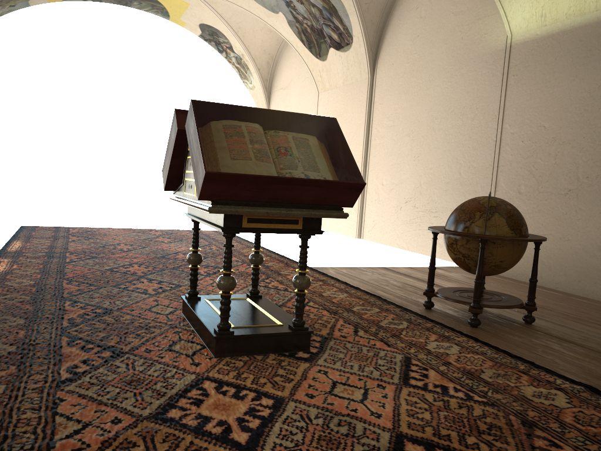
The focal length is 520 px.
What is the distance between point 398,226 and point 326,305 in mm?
6750

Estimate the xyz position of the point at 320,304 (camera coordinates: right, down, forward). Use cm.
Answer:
(23, 78, 595)

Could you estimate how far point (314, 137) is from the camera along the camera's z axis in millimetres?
4163

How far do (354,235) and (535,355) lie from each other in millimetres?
9423

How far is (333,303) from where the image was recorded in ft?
19.8

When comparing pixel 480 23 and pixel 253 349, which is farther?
pixel 480 23

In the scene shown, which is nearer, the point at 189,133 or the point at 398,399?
the point at 398,399

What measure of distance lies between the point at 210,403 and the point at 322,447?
796mm

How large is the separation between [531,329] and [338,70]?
1087 centimetres

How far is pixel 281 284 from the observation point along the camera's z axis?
6965 millimetres

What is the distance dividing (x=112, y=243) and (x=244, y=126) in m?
6.47

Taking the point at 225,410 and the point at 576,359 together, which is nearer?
the point at 225,410

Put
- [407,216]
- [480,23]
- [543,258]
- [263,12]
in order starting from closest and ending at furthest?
[543,258] < [480,23] < [407,216] < [263,12]

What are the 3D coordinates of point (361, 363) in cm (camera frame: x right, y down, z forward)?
(48, 100, 407)

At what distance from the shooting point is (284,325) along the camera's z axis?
4.37 meters

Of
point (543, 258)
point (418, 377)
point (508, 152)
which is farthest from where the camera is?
point (508, 152)

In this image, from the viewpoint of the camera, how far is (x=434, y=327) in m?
5.27

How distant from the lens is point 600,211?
7.48 metres

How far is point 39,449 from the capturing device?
8.27 feet

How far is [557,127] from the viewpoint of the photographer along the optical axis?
8.19 m

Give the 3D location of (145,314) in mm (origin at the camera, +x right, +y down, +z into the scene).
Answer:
(-1498, 760, 5039)

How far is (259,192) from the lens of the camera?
12.3 feet

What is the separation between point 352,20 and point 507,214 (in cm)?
904
